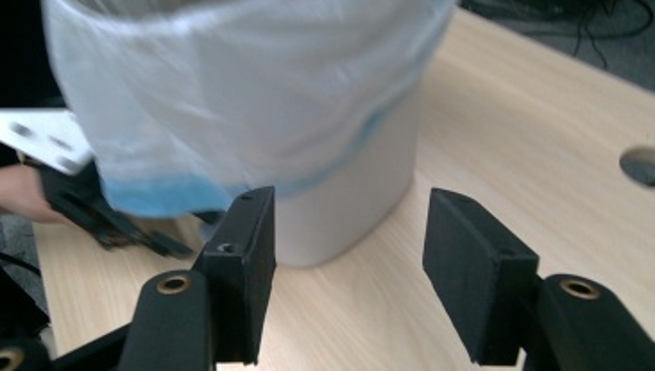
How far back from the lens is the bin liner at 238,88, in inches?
6.3 inches
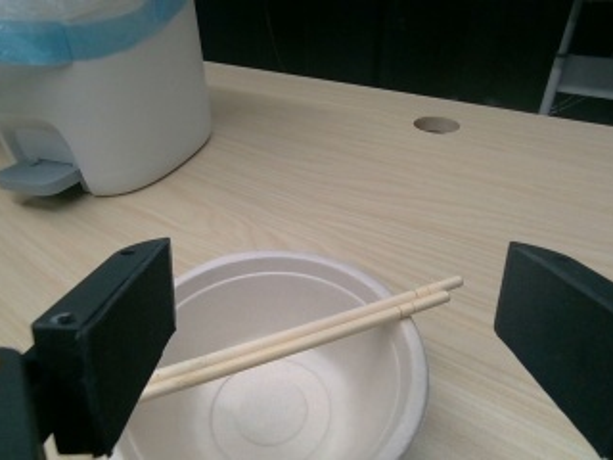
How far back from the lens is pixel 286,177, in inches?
14.9 inches
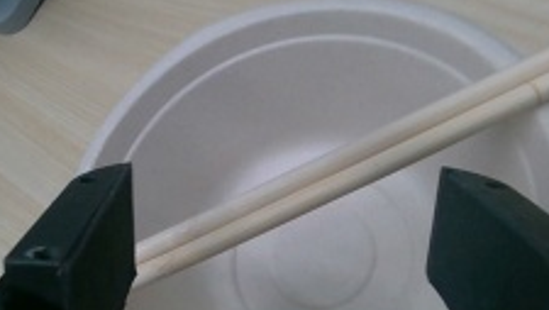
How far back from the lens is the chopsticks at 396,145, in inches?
4.9 inches
